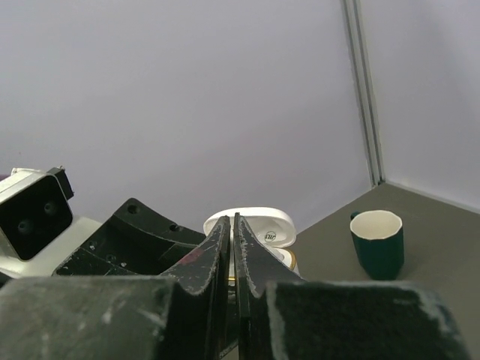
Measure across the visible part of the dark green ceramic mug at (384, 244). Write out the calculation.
Physical size ≈ 7.8 cm
Edge pixels: (354, 245), (402, 244)
Size in the image = √((402 − 354)² + (245 − 244)²) = 48 px
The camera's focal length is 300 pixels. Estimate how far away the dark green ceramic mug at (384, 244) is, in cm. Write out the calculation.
Depth = focal length × physical size / size in the image = 300 × 7.8 / 48 = 48.8 cm
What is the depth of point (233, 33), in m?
0.599
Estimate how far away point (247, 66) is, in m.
0.630
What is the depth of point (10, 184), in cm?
17.0
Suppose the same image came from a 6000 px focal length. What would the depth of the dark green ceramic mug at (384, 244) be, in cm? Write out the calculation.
Depth = focal length × physical size / size in the image = 6000 × 7.8 / 48 = 975.0 cm
